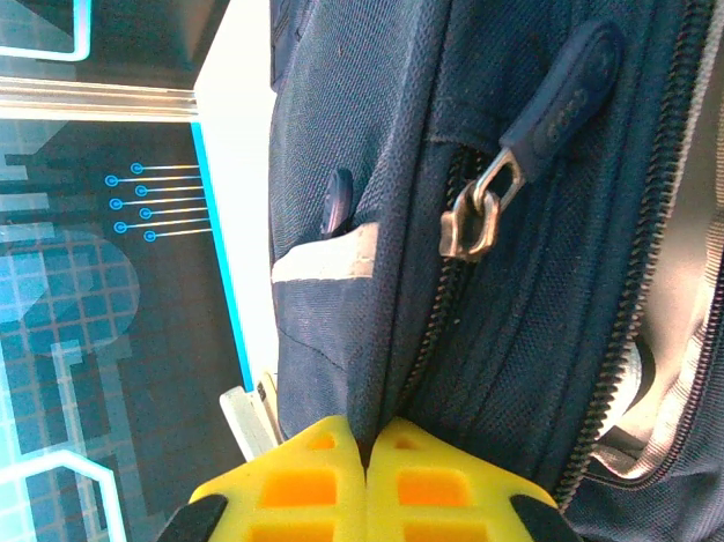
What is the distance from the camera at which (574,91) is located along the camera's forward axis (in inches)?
2.67

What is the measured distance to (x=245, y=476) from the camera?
0.07 meters

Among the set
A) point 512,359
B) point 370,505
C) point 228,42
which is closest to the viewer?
point 370,505

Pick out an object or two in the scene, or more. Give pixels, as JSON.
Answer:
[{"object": "backpack", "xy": [359, 169]}]

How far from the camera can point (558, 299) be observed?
0.250 ft

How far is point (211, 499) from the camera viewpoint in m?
0.06

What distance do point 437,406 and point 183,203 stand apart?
0.73 meters

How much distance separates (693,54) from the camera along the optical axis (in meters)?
0.07

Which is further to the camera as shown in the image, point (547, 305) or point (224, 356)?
point (224, 356)

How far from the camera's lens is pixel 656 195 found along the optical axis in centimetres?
7.0

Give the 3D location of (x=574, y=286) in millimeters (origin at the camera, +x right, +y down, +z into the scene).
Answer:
(35, 3, 75)

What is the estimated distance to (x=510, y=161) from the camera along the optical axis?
0.229 feet

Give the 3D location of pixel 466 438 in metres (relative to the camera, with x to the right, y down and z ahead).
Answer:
(0.019, 0.031, 0.083)

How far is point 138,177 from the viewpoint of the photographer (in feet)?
2.31

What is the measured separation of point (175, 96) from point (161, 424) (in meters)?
0.51

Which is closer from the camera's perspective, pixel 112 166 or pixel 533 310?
pixel 533 310

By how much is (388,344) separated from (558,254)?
3.3 centimetres

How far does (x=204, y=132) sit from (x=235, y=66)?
0.549ft
